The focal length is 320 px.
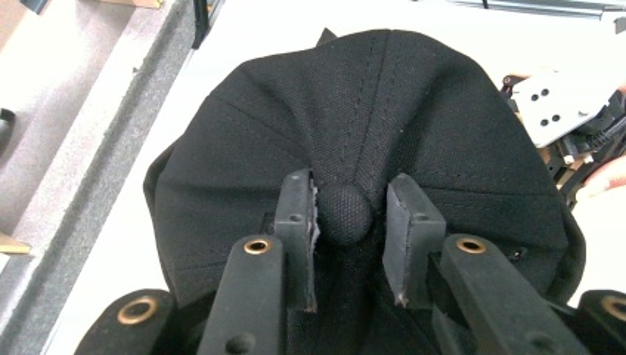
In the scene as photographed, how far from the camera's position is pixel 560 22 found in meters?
0.375

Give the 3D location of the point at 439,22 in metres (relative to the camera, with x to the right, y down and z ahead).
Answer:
(0.167, -0.202, 0.416)

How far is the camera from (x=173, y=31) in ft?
4.720

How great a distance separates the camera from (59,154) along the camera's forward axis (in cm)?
135.8

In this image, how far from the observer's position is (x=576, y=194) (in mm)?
258

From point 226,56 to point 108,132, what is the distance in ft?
3.624

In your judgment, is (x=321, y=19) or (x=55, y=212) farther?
(x=55, y=212)

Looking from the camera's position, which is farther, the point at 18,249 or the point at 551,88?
the point at 18,249

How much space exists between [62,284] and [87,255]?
0.444 feet

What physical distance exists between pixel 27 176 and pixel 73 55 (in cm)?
60.9

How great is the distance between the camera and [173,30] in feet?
4.726

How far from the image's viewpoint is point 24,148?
1420 millimetres

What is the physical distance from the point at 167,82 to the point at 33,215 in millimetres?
769

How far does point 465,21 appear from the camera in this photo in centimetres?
40.7

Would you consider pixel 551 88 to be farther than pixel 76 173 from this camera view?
No

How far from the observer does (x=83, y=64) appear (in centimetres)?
149.0

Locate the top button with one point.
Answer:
(343, 215)

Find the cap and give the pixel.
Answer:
[369,111]

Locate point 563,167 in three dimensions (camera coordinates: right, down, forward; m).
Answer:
(0.206, -0.007, 0.259)
